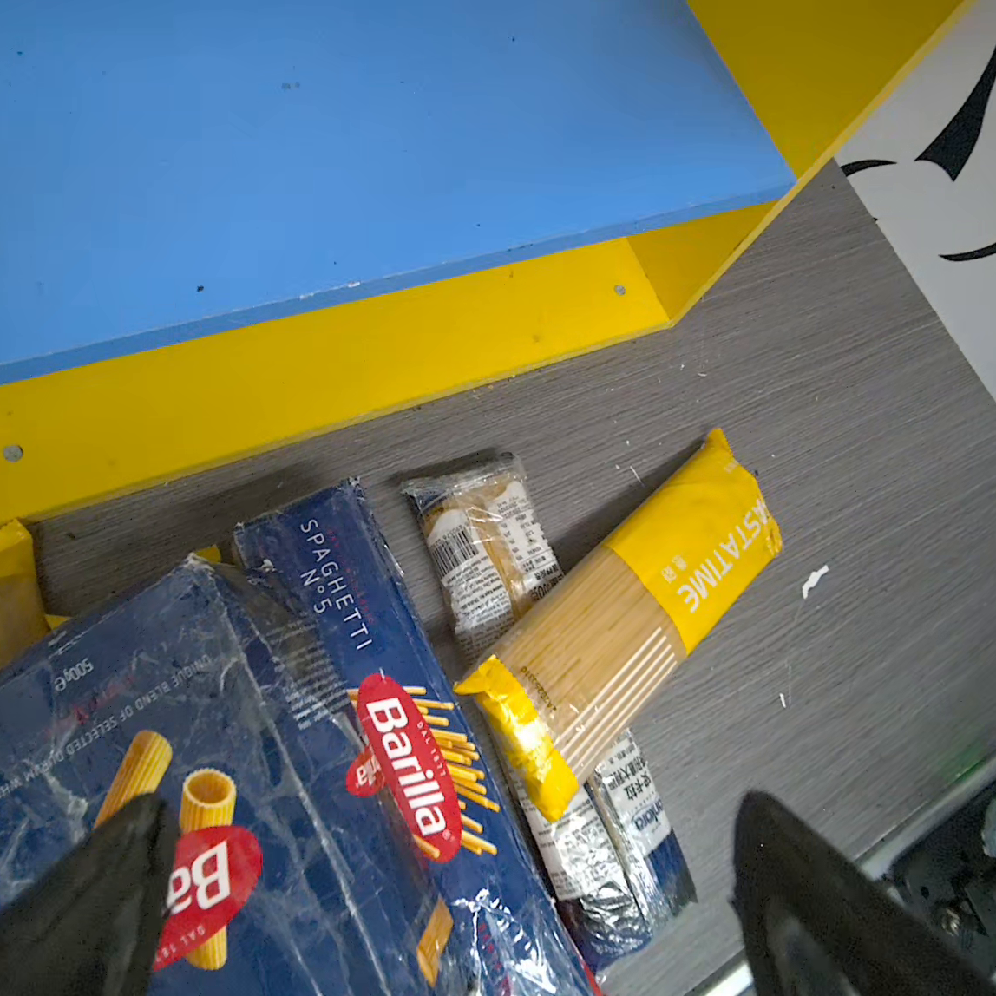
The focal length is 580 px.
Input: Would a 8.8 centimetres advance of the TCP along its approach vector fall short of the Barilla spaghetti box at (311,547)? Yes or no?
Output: Yes
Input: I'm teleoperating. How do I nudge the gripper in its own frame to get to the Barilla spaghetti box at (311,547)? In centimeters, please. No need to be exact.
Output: Left by 6 centimetres; down by 7 centimetres; forward by 20 centimetres
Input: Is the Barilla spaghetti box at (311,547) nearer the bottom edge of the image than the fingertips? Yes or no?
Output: No
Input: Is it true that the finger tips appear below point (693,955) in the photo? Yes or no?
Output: No
